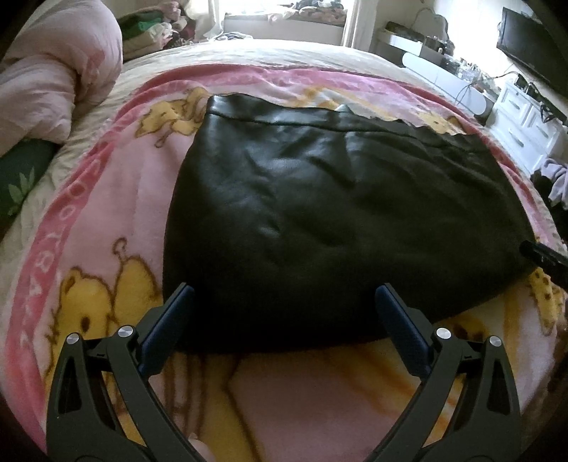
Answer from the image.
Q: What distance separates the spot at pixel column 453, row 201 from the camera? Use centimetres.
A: Approximately 16.1 cm.
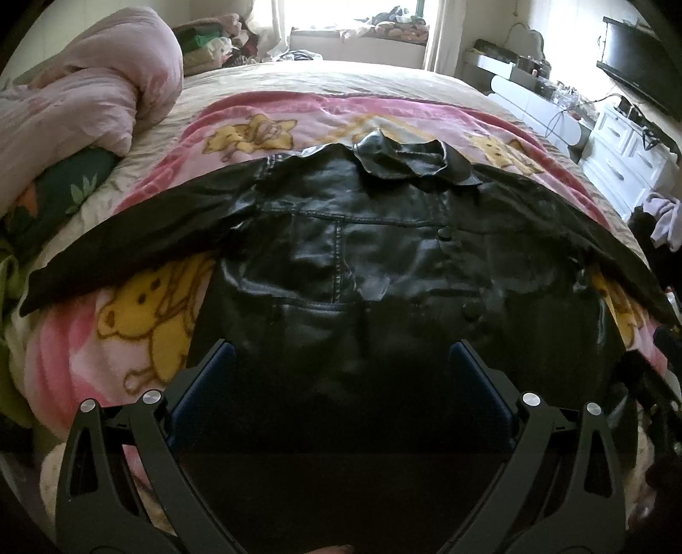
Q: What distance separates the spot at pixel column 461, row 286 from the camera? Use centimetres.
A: Approximately 23.6 cm.
